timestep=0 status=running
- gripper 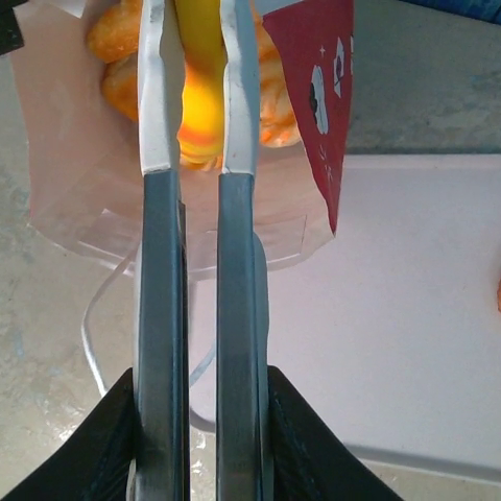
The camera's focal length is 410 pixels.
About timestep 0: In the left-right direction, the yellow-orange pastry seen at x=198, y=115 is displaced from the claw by 2 millimeters left.
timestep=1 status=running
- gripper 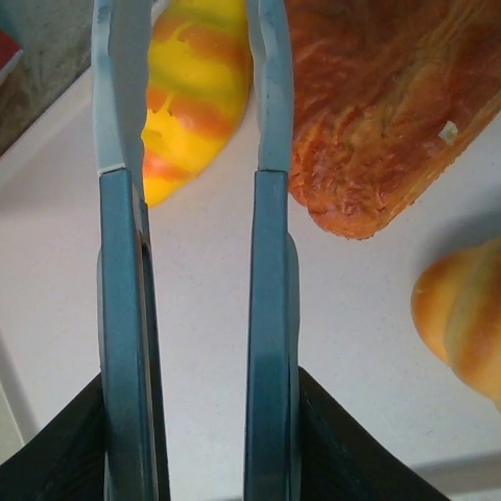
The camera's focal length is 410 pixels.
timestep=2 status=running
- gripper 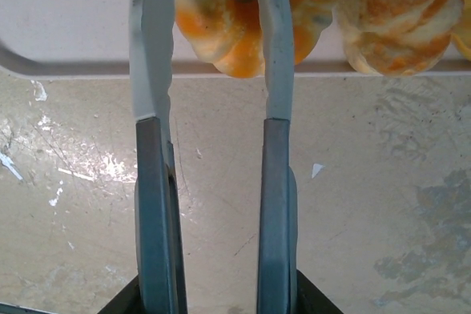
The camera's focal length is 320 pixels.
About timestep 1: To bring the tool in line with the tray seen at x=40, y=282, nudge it left.
